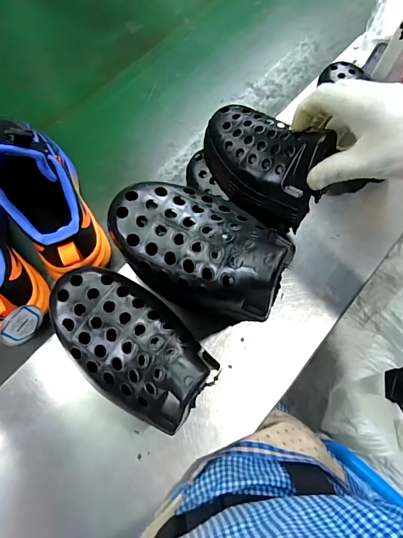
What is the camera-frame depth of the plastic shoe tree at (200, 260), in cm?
29.0
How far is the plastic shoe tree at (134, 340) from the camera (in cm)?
29.8
